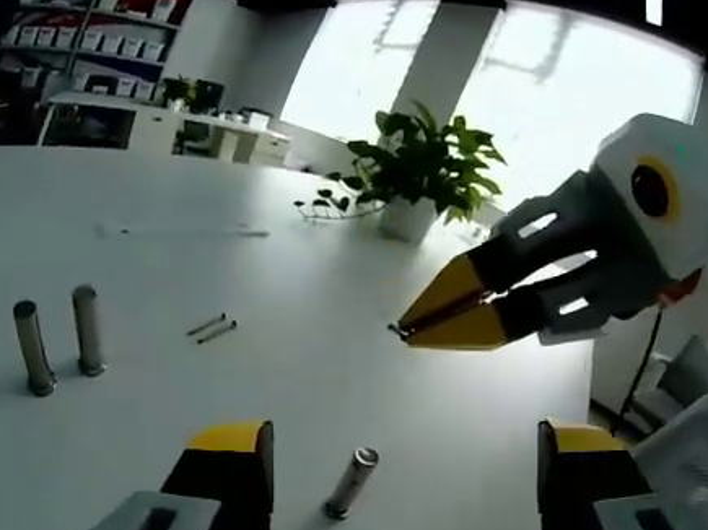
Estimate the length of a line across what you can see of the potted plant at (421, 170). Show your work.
Actual size ≈ 36.6 cm
Edge pixels: (376, 126), (470, 219)
Apparent size = √((470 − 376)² + (219 − 126)²) = 132 px
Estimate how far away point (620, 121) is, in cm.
181.7
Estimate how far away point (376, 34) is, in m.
2.945
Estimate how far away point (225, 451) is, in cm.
8.2
